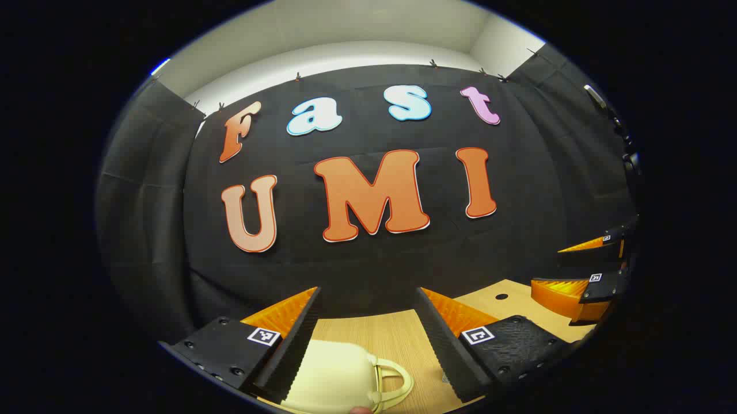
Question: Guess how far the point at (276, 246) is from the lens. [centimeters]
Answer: approx. 60.8 centimeters

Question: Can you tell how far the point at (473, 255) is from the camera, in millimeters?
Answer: approx. 644 millimeters

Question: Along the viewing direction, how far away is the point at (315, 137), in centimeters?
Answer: approx. 61.2 centimeters

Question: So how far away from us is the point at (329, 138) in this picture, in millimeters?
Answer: approx. 614 millimeters

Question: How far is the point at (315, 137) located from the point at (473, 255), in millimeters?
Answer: approx. 812 millimeters

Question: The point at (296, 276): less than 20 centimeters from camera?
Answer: no

